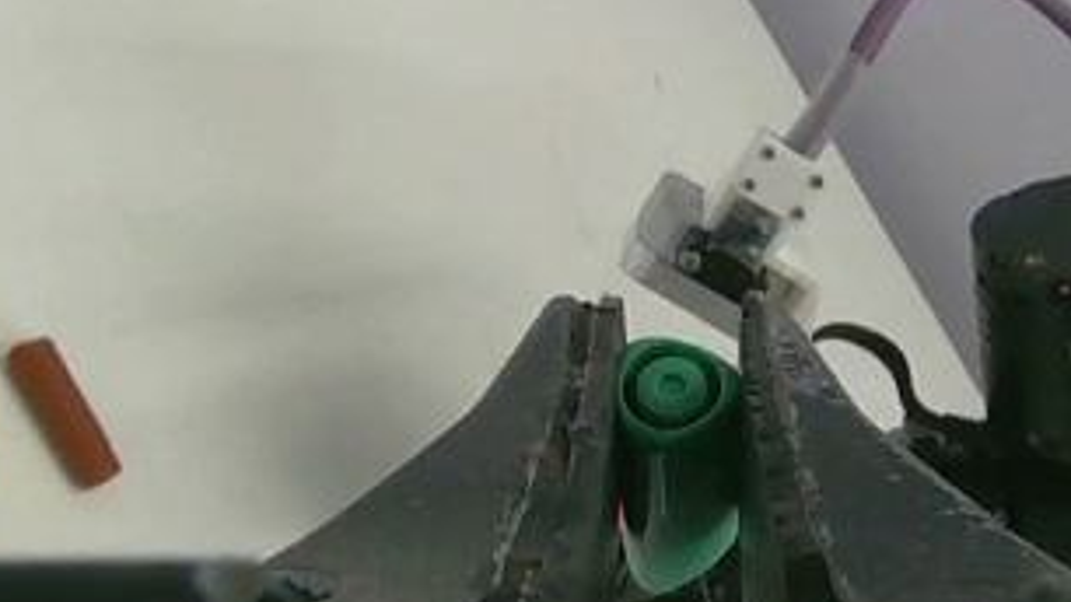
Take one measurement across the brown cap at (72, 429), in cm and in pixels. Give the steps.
Physical size ≈ 4.1 cm
Opposite edges: (23, 345), (103, 481)
Apparent size = sqrt((103 - 23)^2 + (481 - 345)^2) = 158 px
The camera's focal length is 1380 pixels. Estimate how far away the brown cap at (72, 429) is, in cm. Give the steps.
Depth = focal length * physical size / apparent size = 1380 * 4.1 / 158 = 35.8 cm
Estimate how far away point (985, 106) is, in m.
0.84
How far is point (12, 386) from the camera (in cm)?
35.8
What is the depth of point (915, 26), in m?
0.87
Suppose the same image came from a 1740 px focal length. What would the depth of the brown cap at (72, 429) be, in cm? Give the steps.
Depth = focal length * physical size / apparent size = 1740 * 4.1 / 158 = 45.2 cm
